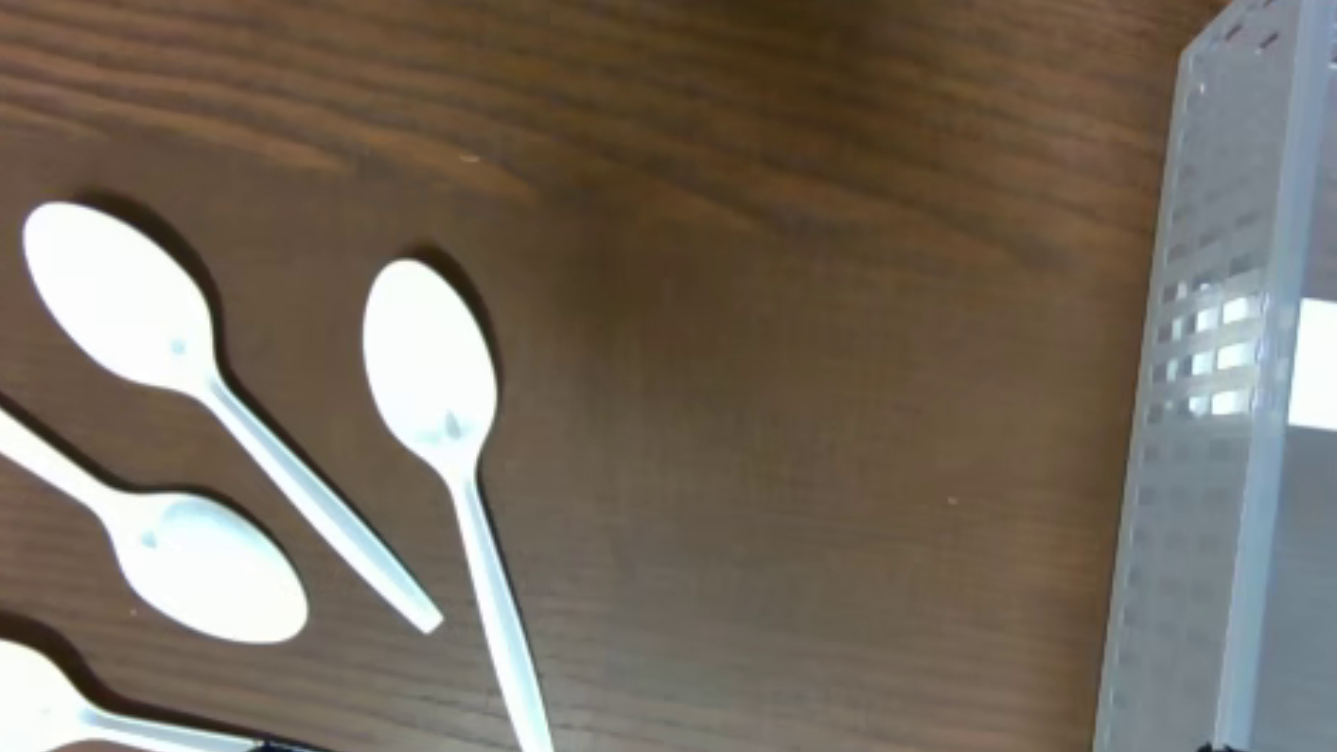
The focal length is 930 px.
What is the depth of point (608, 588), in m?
0.300
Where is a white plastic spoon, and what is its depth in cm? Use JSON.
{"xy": [123, 299], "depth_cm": 28.0}
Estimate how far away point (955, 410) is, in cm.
31.3
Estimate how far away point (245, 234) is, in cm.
28.9
